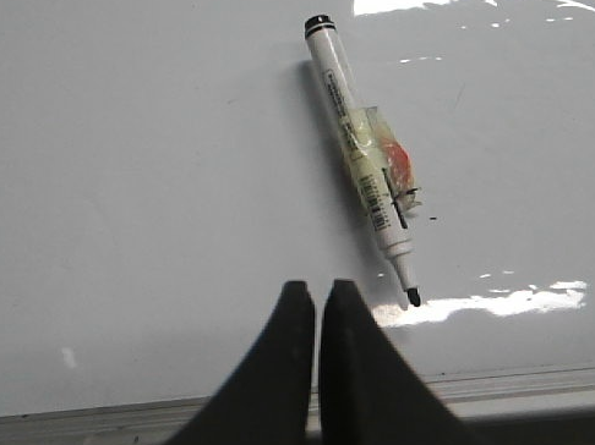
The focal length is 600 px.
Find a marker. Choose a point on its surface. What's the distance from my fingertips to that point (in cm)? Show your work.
Where the fingertips would meet: pixel (316, 324), depth: about 11.6 cm
Marker: pixel (380, 165), depth: about 25.8 cm
Forward = object depth - fingertip depth = 25.8 - 11.6 = 14.2 cm
Right of the fingertips: about 2.7 cm
Down from the fingertips: about -2.8 cm
Total distance = sqrt(forward^2 + right^2 + down^2) = sqrt(14.2^2 + 2.7^2 + (-2.8)^2) = 14.7 cm
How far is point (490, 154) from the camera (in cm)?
28.4
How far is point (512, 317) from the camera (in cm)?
26.6
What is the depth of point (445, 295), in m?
0.268
